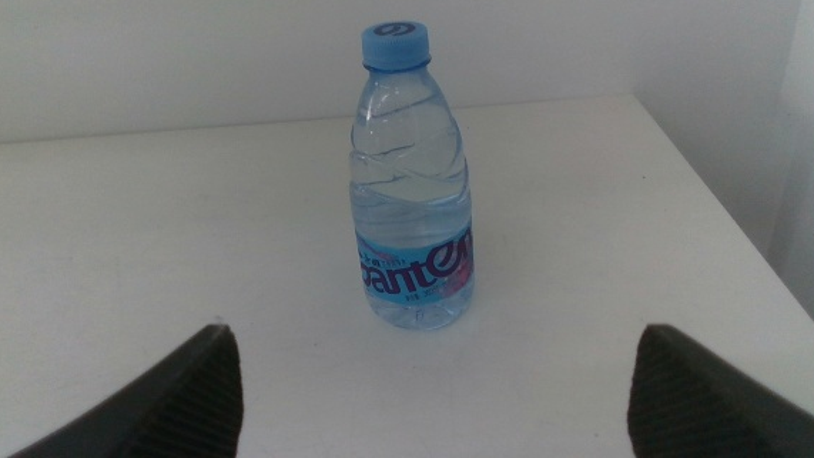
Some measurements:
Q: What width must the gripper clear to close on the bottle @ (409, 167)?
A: approx. 60mm
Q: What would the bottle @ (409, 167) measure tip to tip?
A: approx. 165mm
